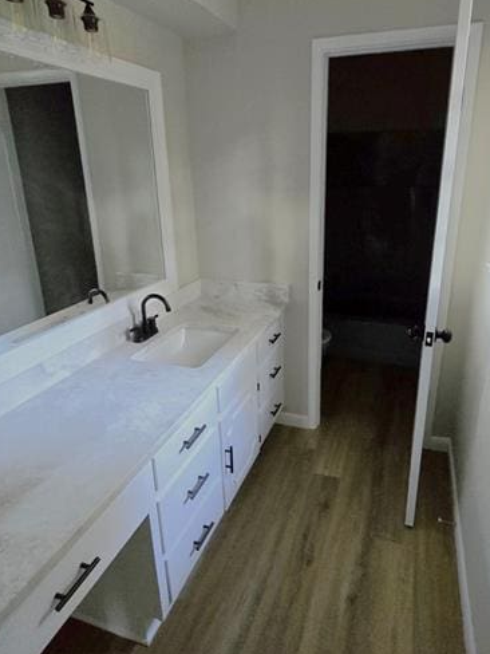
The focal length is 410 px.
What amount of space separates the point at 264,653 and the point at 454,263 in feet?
6.03

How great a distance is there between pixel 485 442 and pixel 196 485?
3.59 ft

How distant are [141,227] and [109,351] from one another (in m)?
0.64

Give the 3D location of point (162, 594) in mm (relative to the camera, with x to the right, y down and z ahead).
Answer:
(-266, 876, 1423)

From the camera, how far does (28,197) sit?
1.48m

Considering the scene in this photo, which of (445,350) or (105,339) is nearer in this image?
(105,339)

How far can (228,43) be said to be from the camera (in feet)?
6.64

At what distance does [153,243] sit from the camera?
2108 millimetres

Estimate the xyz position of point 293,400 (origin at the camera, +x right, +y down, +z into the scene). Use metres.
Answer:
(0.32, 0.45, 2.62)

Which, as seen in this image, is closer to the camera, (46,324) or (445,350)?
(46,324)

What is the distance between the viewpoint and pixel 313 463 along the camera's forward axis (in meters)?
2.34

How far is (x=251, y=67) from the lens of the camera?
2.03 meters

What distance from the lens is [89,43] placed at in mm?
1506

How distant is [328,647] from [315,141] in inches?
84.2

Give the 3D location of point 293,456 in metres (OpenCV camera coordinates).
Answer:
(0.29, 0.74, 2.40)

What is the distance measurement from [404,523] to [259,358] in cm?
102

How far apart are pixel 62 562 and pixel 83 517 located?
9 centimetres

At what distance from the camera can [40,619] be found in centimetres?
93

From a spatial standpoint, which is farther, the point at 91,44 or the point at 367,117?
the point at 367,117

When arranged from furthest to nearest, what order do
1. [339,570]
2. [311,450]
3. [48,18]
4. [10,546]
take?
[311,450] → [339,570] → [48,18] → [10,546]

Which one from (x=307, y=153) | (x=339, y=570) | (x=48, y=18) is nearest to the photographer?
(x=48, y=18)

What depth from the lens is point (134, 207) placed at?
1.99 meters

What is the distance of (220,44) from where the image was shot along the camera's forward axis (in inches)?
80.4
